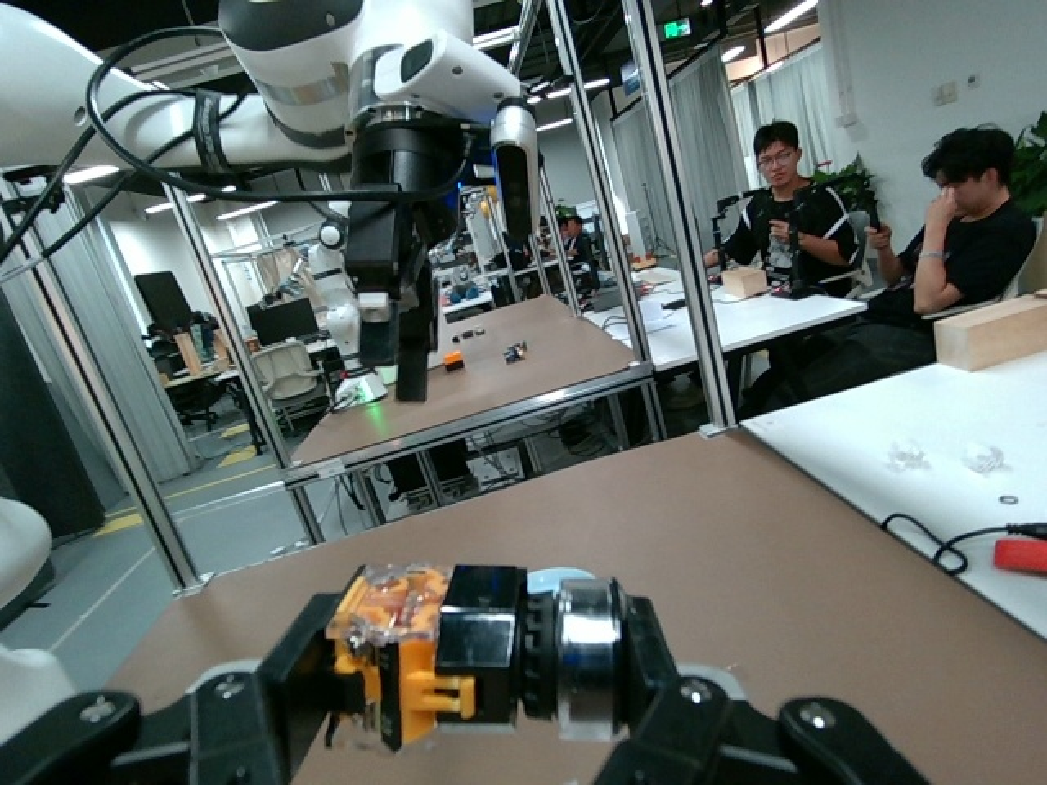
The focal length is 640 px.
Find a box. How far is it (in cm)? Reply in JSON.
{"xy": [998, 334], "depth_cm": 125.6}
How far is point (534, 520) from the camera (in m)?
1.162
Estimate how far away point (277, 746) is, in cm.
10.8
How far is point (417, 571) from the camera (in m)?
0.156
